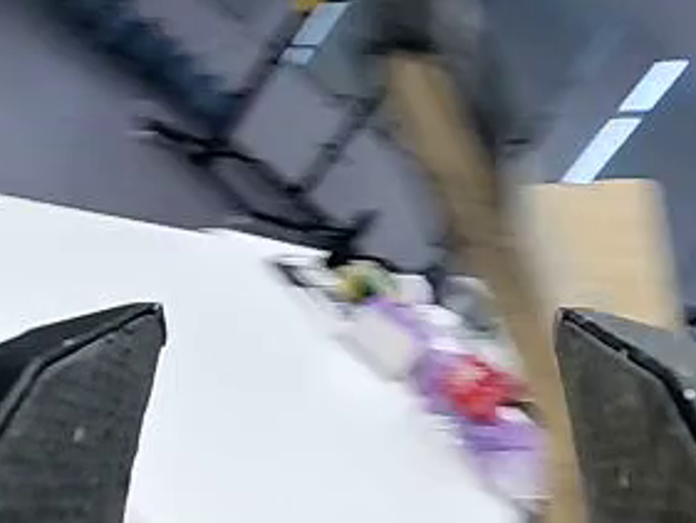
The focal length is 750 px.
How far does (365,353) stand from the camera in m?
0.984

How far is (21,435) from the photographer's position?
6.6cm

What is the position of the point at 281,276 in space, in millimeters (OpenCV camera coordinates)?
(-92, 21, 1040)

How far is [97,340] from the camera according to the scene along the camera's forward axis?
84 mm

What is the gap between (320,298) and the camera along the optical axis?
3.507ft

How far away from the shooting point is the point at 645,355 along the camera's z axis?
0.073 m

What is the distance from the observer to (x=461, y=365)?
987 mm

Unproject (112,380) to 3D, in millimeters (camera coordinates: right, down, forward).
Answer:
(-27, 14, 87)

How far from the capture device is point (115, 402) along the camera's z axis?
0.290 ft

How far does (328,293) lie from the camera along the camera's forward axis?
113.1 cm

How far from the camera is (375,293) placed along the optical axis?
118.9 cm
